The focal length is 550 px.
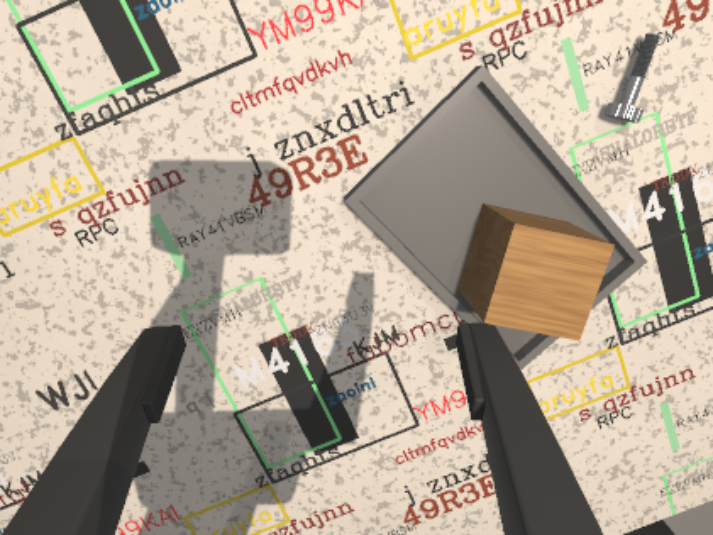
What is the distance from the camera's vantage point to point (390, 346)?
0.267m

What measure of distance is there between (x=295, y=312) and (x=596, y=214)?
0.144 metres

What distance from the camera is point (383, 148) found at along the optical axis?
239mm

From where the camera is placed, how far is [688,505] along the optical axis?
310 millimetres

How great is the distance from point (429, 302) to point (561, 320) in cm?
6.3

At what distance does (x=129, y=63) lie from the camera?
0.725 feet

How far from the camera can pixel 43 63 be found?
219mm

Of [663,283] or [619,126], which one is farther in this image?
[663,283]

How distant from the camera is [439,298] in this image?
0.859 feet

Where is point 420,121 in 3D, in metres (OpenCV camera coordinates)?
(0.028, -0.063, 0.236)

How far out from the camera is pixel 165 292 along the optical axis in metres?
0.251

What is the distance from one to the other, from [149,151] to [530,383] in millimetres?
213

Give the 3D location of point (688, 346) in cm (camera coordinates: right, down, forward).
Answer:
(16.9, 4.0, 27.9)

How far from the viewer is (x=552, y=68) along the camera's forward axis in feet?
0.767

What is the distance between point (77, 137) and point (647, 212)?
257 mm
